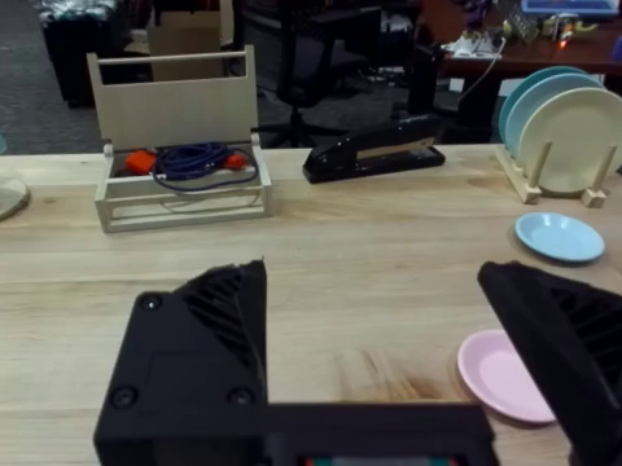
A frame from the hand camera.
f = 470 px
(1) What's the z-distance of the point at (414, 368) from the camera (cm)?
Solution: 36.3 cm
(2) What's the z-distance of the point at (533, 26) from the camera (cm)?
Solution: 149.5 cm
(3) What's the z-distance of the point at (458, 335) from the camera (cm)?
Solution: 39.2 cm
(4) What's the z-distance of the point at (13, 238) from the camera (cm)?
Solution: 46.8 cm
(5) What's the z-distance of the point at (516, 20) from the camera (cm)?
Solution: 150.4 cm
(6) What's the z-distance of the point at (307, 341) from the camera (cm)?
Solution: 37.8 cm
